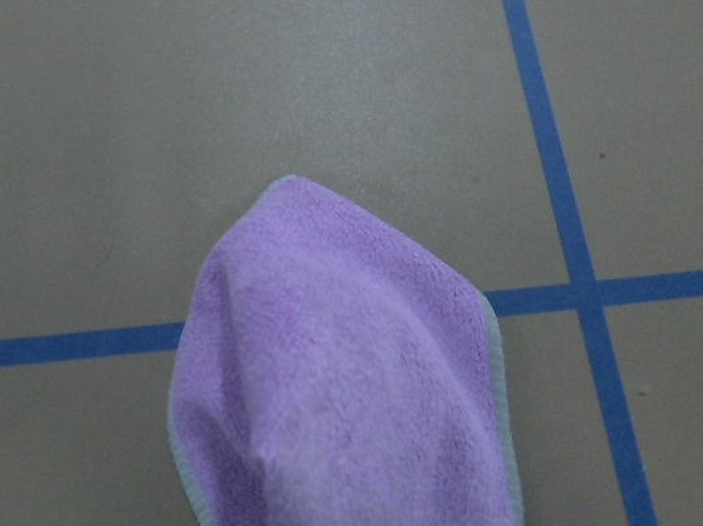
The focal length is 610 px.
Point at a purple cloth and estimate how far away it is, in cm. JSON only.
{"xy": [340, 421], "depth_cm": 14.9}
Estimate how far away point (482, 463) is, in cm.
19.9
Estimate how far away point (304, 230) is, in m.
0.216
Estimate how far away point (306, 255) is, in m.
0.200
